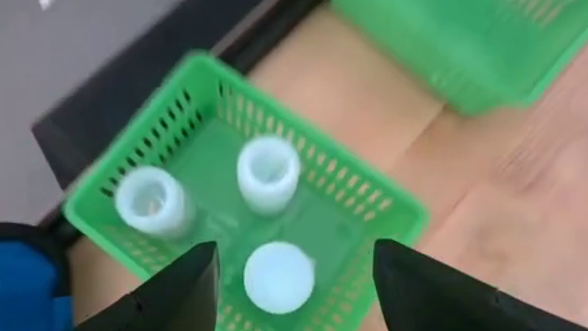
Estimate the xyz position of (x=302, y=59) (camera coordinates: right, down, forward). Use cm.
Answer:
(0.5, -7.3, 29.3)

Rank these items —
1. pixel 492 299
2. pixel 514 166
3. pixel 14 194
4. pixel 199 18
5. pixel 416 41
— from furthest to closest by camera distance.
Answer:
pixel 14 194, pixel 199 18, pixel 514 166, pixel 416 41, pixel 492 299

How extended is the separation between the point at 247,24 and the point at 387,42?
3.61 inches

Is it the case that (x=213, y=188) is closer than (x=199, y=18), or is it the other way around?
(x=213, y=188)

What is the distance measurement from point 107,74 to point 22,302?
21.24 inches

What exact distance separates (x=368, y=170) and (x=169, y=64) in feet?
1.74

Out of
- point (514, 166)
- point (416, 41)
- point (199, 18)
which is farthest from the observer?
point (199, 18)

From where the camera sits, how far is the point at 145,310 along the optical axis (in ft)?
0.21

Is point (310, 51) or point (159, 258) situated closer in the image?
point (159, 258)

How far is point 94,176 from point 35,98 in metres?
1.14

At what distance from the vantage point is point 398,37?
10.50 inches

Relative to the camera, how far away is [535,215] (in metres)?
0.28

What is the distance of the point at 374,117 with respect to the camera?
286mm

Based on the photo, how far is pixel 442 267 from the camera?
88 mm

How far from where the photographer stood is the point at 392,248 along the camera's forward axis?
100 mm

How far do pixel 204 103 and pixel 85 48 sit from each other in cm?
113.0

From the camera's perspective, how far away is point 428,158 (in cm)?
28.2

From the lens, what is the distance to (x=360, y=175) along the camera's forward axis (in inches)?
8.77

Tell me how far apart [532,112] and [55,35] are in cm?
129.4

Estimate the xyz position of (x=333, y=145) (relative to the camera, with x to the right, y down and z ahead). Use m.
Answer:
(0.020, -0.010, 0.219)

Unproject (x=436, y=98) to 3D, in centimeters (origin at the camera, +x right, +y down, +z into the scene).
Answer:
(9.5, -4.5, 29.4)

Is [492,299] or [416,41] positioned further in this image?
[416,41]

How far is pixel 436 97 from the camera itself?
29.4 centimetres
